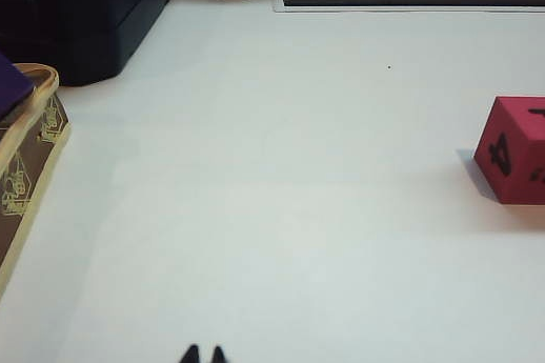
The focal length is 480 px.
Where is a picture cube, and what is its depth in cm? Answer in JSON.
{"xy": [530, 149], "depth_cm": 27.9}
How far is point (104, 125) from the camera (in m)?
0.376
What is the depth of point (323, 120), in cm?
38.3
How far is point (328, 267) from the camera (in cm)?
26.3
